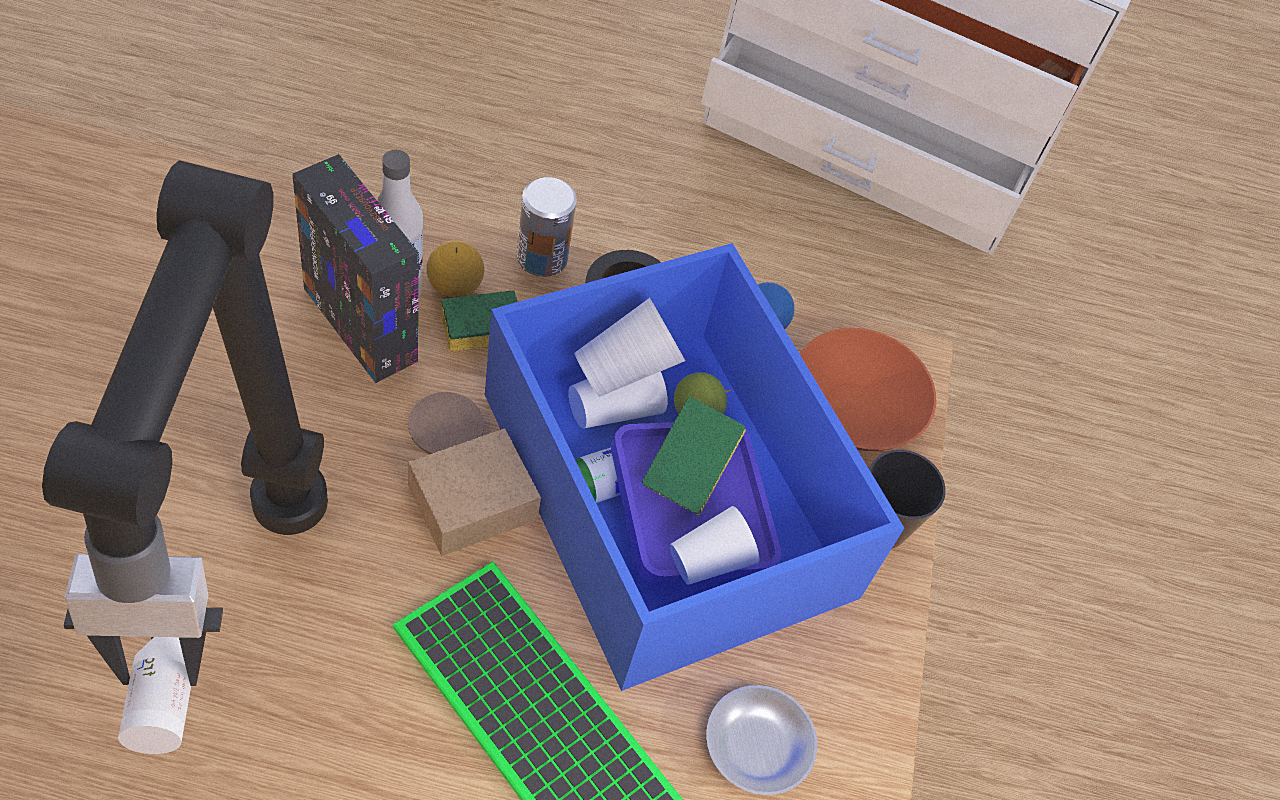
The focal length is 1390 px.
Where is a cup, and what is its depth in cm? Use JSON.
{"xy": [715, 548], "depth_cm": 143.8}
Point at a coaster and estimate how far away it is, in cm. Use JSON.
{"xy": [444, 421], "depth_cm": 162.5}
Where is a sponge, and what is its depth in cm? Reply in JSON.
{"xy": [471, 318], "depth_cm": 167.8}
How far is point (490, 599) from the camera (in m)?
1.494
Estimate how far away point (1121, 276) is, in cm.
281.6
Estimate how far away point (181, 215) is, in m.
1.031
